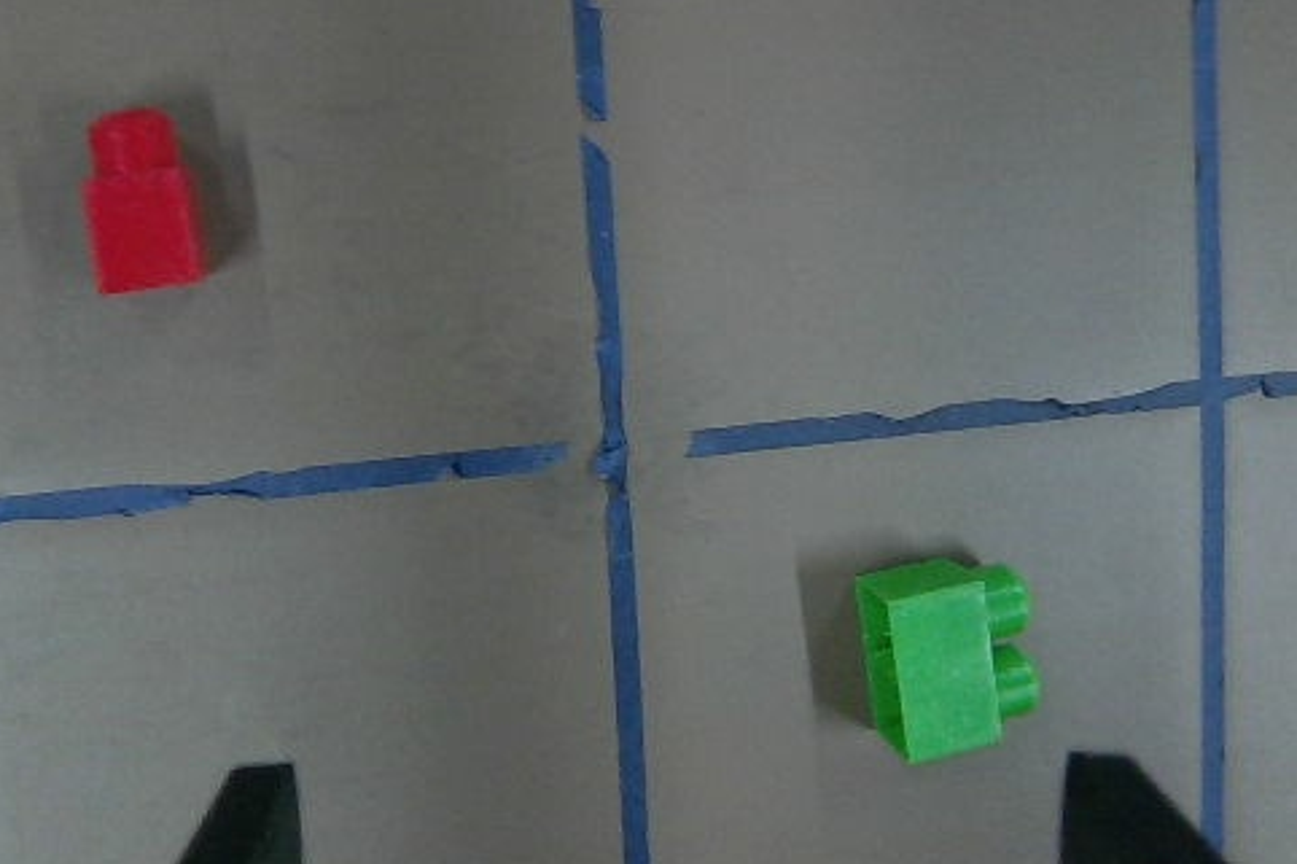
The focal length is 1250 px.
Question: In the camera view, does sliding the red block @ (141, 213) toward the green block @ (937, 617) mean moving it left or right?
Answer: right

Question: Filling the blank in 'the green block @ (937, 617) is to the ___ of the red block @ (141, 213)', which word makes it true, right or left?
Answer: right

